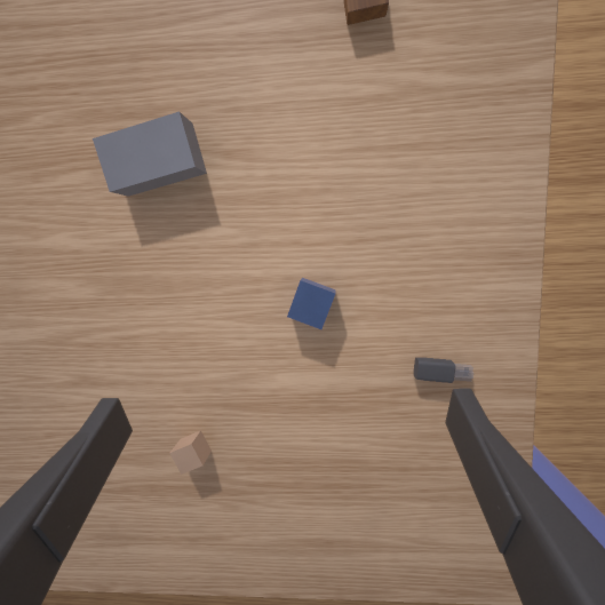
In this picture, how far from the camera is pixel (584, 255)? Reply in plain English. Roughly 35.3 inches.
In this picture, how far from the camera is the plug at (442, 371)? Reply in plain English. Roughly 10.7 inches.
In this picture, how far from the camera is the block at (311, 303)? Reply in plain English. Roughly 10.4 inches.
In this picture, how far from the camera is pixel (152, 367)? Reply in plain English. Roughly 12.1 inches.
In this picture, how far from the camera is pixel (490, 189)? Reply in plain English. Roughly 10.2 inches.
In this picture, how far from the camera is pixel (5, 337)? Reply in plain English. Roughly 12.4 inches.
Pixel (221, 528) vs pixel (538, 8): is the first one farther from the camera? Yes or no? yes
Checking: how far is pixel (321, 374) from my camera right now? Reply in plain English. That's 11.6 inches.
